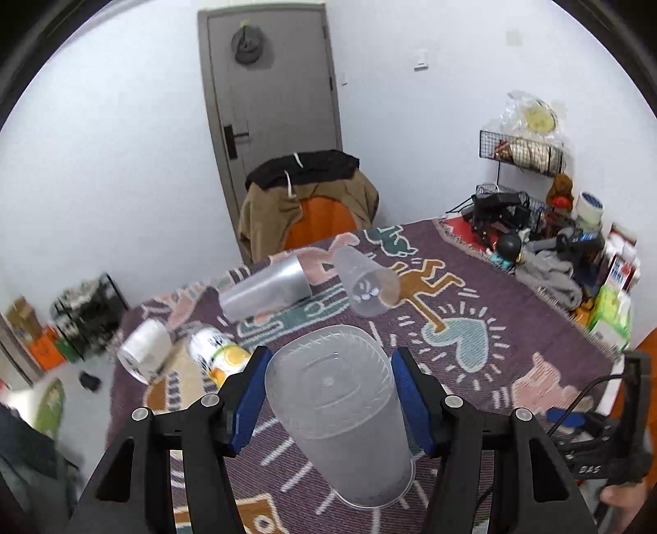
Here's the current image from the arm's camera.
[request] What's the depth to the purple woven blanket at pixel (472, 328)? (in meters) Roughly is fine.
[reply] about 0.35 m
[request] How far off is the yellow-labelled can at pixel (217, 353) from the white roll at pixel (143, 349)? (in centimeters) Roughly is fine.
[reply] about 14 cm
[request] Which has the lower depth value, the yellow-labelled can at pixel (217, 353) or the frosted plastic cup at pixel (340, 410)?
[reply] the frosted plastic cup
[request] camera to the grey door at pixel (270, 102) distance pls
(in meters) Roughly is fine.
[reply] about 1.28 m
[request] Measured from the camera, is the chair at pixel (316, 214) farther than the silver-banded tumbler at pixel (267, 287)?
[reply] yes
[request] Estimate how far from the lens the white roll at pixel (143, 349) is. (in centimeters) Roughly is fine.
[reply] about 30 cm
